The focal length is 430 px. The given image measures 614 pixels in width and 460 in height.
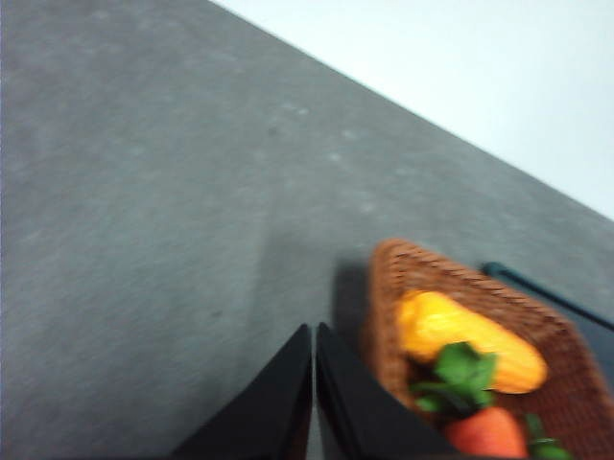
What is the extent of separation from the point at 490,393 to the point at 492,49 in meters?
0.56

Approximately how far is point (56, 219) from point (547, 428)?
14.40 inches

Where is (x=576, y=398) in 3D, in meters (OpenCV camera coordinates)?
(0.188, 0.124, 0.320)

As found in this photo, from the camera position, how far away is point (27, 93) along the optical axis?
13.16 inches

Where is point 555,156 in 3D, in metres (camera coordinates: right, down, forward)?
(0.435, -0.134, 0.807)

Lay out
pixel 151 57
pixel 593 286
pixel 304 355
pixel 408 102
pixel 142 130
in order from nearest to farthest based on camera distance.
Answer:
pixel 304 355
pixel 142 130
pixel 151 57
pixel 593 286
pixel 408 102

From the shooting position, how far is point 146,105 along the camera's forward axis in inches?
15.66

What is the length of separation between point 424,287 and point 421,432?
0.27 meters

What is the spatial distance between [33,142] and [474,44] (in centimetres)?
62.5

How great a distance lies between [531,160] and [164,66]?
0.66 meters

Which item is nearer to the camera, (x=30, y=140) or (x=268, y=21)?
(x=30, y=140)

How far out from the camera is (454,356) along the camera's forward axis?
0.28 metres

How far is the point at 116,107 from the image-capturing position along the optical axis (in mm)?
375

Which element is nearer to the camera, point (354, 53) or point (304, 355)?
point (304, 355)

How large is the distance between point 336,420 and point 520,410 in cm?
31.0

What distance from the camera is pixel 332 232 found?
402 mm

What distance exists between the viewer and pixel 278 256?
1.133 ft

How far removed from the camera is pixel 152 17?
526 mm

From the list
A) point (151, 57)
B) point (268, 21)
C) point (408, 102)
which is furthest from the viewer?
point (408, 102)

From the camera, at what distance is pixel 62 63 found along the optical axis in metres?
0.38

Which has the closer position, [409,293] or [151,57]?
[409,293]

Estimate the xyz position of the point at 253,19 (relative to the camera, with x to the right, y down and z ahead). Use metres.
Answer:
(-0.101, -0.324, 0.676)

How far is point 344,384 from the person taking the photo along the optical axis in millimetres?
90
